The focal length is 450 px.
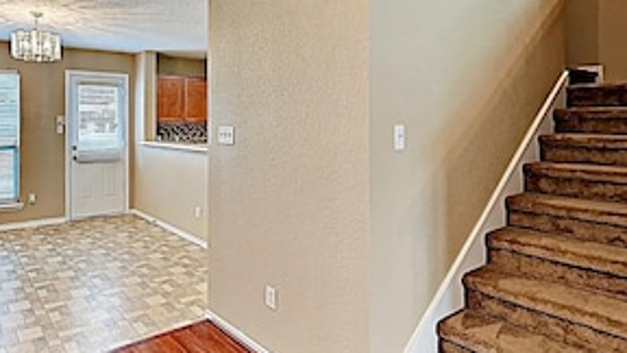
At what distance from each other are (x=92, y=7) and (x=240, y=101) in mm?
1797

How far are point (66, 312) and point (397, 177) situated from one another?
2253 mm

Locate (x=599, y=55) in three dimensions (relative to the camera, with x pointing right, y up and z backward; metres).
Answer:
(2.02, 0.96, -3.96)

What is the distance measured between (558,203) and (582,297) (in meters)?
0.54

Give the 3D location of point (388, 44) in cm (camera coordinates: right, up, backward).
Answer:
(27, 56, -196)

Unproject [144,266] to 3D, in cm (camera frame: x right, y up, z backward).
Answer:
(-149, -77, -373)

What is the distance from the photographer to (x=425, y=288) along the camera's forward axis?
7.58 ft

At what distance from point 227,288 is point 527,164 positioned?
188cm

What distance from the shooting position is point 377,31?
1.91 meters

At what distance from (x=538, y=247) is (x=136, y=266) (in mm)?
2839

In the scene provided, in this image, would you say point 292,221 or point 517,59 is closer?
point 292,221

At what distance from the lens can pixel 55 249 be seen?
401 cm

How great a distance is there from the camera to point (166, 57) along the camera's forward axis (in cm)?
573

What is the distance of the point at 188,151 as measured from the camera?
183 inches

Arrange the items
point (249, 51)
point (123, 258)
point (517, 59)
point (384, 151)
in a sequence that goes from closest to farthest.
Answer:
point (384, 151) < point (249, 51) < point (517, 59) < point (123, 258)

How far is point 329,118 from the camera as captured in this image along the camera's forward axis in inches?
81.1

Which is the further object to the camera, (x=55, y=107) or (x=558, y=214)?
(x=55, y=107)

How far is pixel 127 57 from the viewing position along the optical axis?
537 cm

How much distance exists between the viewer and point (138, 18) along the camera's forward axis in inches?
144

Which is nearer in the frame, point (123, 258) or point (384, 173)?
point (384, 173)

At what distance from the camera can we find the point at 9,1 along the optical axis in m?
2.86

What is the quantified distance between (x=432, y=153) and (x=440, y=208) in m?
0.27

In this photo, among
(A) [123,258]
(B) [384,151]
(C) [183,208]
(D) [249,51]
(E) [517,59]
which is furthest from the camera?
(C) [183,208]
